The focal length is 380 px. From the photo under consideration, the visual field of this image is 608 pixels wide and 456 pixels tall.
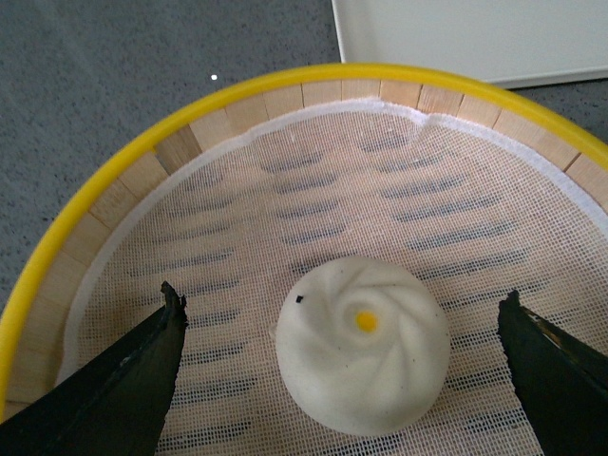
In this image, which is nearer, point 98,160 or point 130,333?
point 130,333

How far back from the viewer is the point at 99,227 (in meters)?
0.143

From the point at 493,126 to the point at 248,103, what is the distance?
0.100 m

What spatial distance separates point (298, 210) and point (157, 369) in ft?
0.319

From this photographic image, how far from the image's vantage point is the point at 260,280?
0.499ft

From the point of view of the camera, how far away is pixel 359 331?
0.106m

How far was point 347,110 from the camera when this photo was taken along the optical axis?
0.167 metres

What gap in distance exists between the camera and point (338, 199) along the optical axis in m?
0.167

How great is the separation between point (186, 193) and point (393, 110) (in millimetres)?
97

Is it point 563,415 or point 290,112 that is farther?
point 290,112

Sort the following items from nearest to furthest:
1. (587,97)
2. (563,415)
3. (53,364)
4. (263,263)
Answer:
(563,415)
(53,364)
(263,263)
(587,97)

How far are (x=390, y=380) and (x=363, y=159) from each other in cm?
10.1

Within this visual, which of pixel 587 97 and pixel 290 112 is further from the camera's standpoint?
pixel 587 97

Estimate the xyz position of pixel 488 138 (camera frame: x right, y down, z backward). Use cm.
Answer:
(7.5, -3.9, -15.3)

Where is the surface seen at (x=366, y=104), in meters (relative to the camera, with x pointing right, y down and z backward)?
(0.027, -0.056, -0.164)

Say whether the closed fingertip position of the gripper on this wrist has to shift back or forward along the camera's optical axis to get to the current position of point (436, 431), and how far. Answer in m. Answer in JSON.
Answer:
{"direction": "forward", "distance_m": 0.020}

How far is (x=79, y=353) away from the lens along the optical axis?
130 mm

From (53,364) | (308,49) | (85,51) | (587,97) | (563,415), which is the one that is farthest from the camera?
(85,51)

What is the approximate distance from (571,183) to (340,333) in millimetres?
103

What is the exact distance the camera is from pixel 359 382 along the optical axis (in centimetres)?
10.3

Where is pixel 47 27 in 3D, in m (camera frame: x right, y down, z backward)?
(-0.212, -0.172, -0.311)

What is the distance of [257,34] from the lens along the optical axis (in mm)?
278

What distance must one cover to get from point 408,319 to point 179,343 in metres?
0.063

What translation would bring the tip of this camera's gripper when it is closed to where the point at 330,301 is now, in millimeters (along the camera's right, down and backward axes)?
(-1, -1, -12)

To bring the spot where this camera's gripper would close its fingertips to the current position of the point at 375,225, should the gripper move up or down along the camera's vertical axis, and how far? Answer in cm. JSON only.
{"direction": "up", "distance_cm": 2.5}

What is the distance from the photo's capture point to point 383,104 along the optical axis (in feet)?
0.534

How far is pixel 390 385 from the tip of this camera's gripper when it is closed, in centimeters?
2.5
